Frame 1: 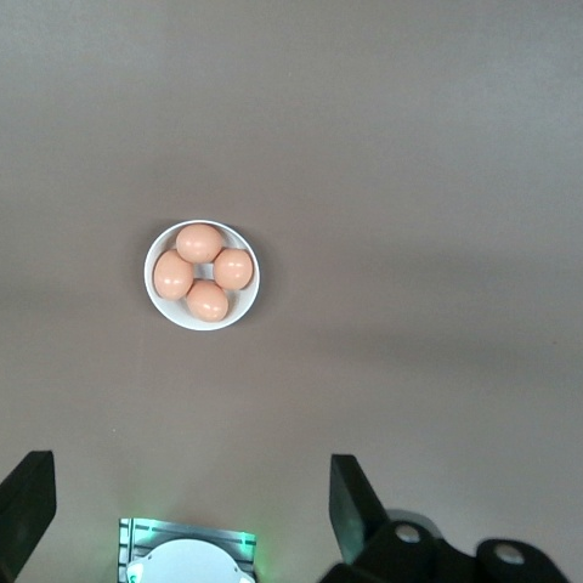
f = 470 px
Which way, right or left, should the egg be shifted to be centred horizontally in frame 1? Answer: Right.
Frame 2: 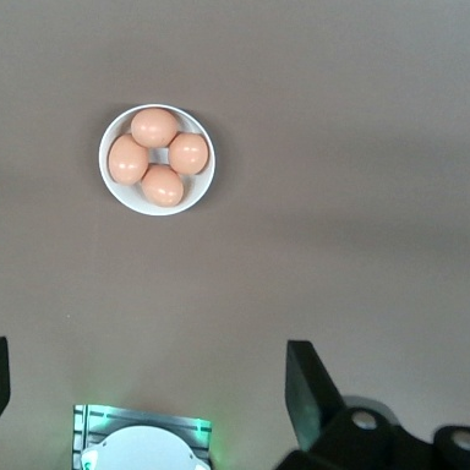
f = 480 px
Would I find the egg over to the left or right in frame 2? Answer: Left.
